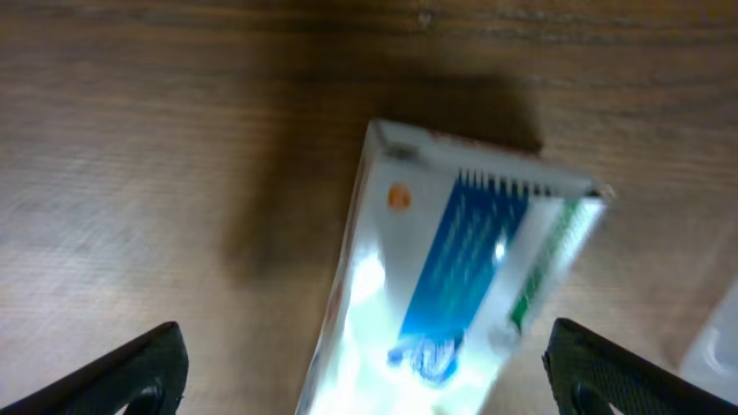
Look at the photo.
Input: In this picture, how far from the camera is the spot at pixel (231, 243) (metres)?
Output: about 0.099 m
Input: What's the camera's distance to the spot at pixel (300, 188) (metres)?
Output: about 0.093 m
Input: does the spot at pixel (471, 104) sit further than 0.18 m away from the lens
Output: no
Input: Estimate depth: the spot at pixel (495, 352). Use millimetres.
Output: about 80 mm
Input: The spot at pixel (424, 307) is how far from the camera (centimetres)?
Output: about 7.2 cm
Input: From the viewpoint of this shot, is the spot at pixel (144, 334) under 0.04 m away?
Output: no
